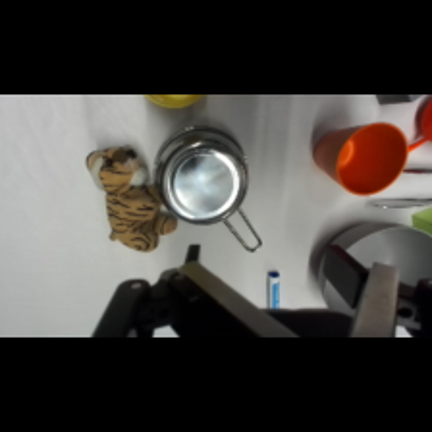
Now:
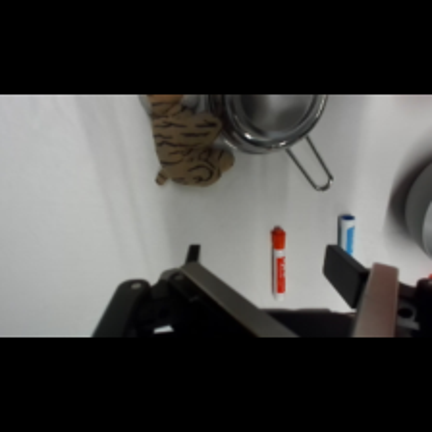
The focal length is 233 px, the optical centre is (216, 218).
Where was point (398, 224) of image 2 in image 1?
[316, 281]
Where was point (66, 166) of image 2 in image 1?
[31, 218]
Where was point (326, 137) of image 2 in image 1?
[255, 211]
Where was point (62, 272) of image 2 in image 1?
[19, 306]
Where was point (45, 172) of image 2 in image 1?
[11, 222]
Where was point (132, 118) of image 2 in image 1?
[92, 185]
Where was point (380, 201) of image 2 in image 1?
[301, 262]
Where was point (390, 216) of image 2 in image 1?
[310, 274]
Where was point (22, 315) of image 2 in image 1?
out of view
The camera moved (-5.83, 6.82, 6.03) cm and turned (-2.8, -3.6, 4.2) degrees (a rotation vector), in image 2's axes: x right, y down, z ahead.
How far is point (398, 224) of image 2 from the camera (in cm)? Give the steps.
In image 1: (316, 281)
Lens distortion: small
Without the rotation = (316, 281) rotated by (2.8, 3.6, -4.2) degrees = (337, 263)
Parallax in x = 337 - 398 = -61 px
Pixels from centre = 337 - 216 = 121 px
Depth = (focal length × move right - pixels from centre × move ahead) / parallax = (233 × (-5.83) - 121 × 6.03) / (-61) = (-1358.39 - 729.63) / (-61) = -2088.02 / (-61) = 34.2 cm
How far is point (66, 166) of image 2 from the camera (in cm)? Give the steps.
In image 1: (31, 218)
Lens distortion: small
Without the rotation = (31, 218) rotated by (2.8, 3.6, -4.2) degrees = (54, 219)
Parallax in y = 219 - 166 = 53 px
Pixels from centre = 219 - 218 = 1 px
Depth = (focal length × move down - pixels from centre × move ahead) / parallax = (233 × 6.82 - 1 × 6.03) / 53 = (1589.06 - 6.03) / 53 = 1583.03 / 53 = 29.9 cm
